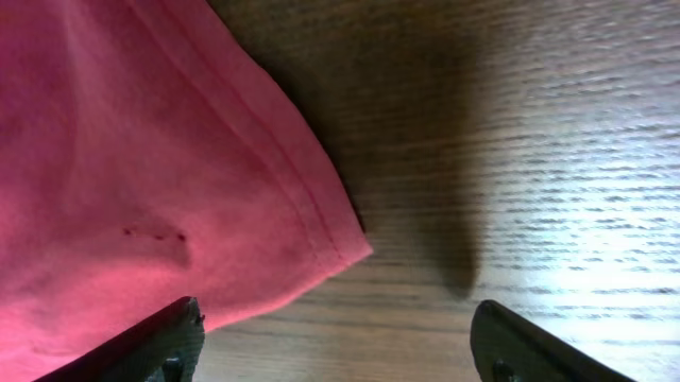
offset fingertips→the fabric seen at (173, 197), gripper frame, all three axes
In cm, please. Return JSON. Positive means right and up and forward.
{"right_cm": -5, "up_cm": 3, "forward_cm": 1}
